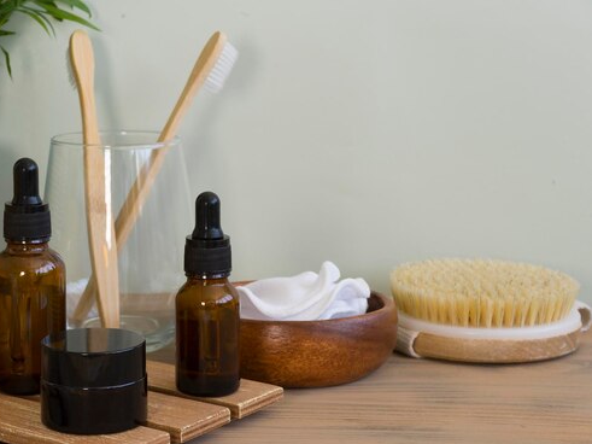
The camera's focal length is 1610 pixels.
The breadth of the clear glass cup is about 8.1 centimeters.
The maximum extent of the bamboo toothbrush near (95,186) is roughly 15.9 centimeters.
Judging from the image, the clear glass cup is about 12.4 centimeters long.
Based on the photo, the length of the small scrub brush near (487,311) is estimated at 10.7 centimeters.
